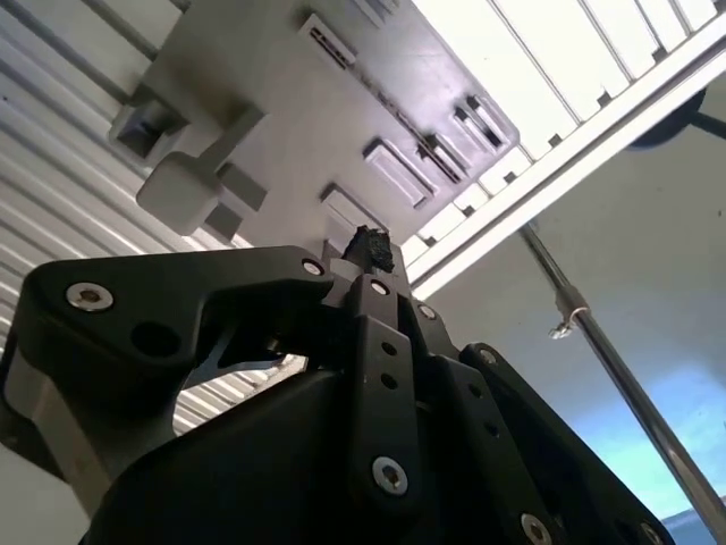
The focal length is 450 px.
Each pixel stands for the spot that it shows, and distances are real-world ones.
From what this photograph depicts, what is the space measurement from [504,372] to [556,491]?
2.9 cm

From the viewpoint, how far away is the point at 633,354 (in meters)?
1.510

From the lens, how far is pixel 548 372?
1.553 metres

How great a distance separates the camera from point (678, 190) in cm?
118.7

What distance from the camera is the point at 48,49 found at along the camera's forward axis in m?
0.296

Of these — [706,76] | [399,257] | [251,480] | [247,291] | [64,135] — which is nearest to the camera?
[251,480]

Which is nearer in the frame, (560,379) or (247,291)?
(247,291)

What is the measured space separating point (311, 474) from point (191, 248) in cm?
34.6

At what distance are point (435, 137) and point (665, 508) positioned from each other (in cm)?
249.1

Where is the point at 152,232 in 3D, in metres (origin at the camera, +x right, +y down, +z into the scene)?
(-0.173, -0.033, 0.369)

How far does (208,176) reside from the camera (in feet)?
0.667

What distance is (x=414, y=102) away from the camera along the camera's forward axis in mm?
304

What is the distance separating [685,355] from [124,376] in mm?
1866

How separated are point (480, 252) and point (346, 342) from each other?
0.300m

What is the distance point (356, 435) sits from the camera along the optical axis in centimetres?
6.7

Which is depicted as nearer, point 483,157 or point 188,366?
point 188,366

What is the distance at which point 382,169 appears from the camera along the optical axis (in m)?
0.325

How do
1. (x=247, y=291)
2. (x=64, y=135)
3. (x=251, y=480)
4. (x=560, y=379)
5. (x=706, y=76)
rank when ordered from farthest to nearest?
1. (x=560, y=379)
2. (x=64, y=135)
3. (x=706, y=76)
4. (x=247, y=291)
5. (x=251, y=480)

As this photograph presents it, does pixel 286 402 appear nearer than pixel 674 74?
Yes

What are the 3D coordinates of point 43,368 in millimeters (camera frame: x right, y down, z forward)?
(-48, 14, 66)

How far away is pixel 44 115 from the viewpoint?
1.044 feet

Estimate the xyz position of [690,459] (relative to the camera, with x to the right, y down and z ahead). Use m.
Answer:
(0.275, 0.157, 0.372)

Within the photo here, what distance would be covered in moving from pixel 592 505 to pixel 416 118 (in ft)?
0.900
